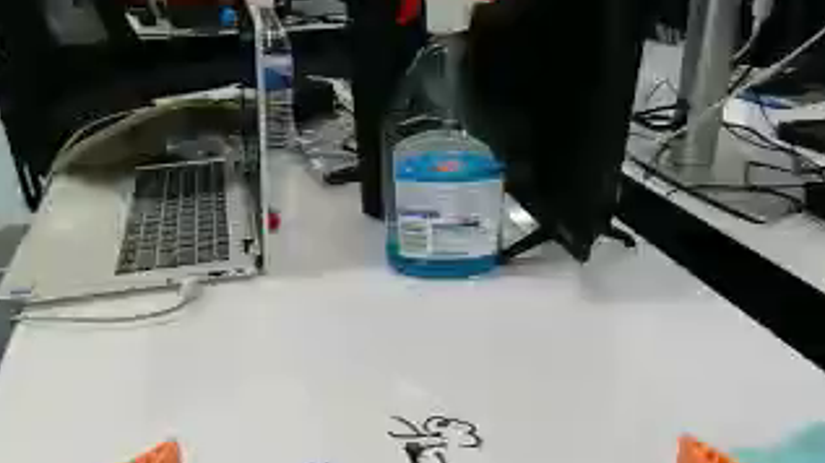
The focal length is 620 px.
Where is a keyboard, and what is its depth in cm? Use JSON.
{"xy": [178, 217], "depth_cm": 66.2}
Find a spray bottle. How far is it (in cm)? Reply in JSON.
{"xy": [443, 185], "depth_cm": 53.6}
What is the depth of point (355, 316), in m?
0.54
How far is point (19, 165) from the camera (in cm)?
153.0
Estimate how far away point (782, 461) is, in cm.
35.1
